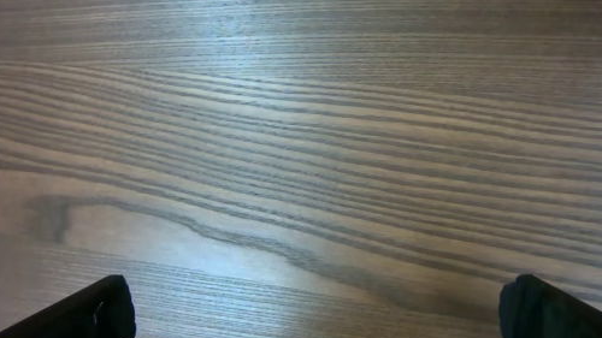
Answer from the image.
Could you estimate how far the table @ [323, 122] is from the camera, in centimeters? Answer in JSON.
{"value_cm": 27.2}
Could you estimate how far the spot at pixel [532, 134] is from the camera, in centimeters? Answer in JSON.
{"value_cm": 23.5}
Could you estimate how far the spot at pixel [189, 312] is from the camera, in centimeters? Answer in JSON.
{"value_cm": 31.8}
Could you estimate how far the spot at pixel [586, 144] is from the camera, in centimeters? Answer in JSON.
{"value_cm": 22.7}
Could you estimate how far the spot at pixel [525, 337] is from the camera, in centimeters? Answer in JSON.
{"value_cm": 8.9}
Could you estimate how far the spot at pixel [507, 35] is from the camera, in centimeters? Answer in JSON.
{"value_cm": 23.3}
